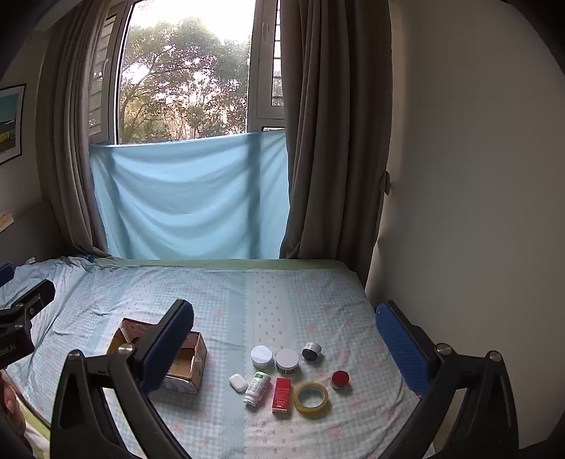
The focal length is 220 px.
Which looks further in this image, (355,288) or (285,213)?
(285,213)

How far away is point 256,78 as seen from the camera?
0.87m

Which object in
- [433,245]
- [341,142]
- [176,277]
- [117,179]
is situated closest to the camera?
[433,245]

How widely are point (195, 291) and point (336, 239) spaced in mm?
731

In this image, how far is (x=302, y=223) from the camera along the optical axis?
3.365 feet

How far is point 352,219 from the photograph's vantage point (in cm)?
105.1

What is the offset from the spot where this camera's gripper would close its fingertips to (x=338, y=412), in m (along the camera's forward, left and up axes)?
(0.318, -0.152, -0.438)

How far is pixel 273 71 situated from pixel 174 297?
1191mm

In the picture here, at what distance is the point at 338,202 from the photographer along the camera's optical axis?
3.235 ft

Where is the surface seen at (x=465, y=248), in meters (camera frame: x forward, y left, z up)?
(0.492, -0.561, -0.022)

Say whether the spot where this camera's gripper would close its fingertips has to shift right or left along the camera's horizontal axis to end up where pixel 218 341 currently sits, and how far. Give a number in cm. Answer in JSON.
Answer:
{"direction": "left", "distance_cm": 22.1}

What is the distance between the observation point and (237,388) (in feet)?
1.69

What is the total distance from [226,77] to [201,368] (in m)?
1.30

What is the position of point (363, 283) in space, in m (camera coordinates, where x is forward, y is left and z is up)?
(1.144, -0.450, -0.237)

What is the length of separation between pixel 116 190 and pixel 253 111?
0.96 m

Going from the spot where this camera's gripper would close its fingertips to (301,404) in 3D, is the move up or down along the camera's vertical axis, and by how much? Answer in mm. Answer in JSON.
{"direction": "down", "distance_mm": 400}

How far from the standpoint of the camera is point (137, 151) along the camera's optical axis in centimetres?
95.9

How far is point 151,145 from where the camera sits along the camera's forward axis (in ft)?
3.15

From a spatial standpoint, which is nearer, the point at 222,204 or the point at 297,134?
the point at 297,134

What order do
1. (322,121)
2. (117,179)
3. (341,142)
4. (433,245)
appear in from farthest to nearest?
(117,179), (341,142), (322,121), (433,245)

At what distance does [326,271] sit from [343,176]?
0.45m

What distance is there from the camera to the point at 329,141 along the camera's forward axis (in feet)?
2.74

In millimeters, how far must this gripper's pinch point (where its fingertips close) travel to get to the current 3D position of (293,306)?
733

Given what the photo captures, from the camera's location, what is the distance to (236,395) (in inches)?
19.73

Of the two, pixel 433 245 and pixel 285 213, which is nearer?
pixel 433 245

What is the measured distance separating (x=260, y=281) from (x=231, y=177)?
0.57 metres

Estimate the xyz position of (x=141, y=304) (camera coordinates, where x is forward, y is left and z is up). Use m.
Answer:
(0.757, 0.605, -0.272)
